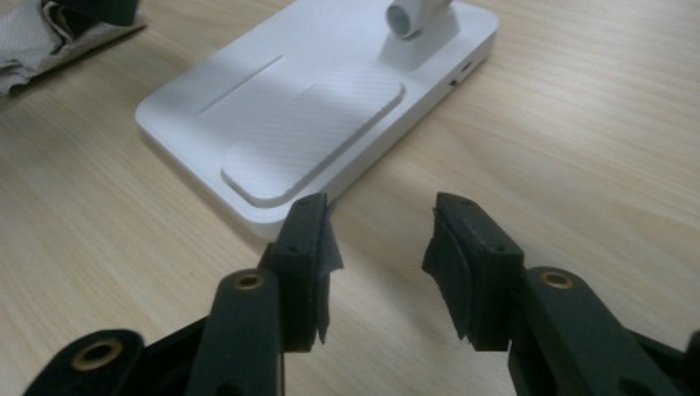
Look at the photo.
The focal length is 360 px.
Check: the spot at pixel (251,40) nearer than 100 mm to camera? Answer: No.
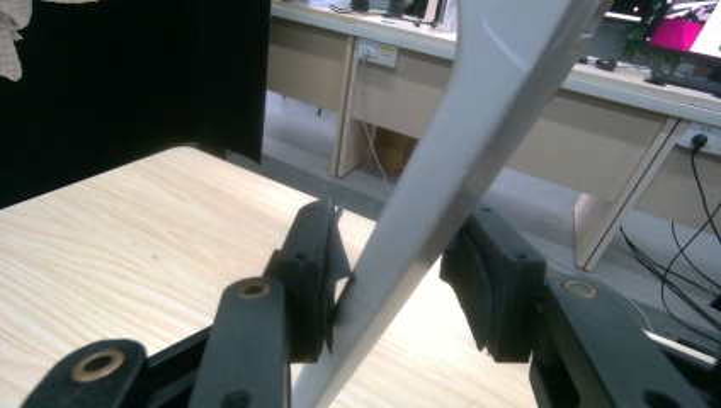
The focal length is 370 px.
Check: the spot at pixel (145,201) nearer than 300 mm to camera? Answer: No.
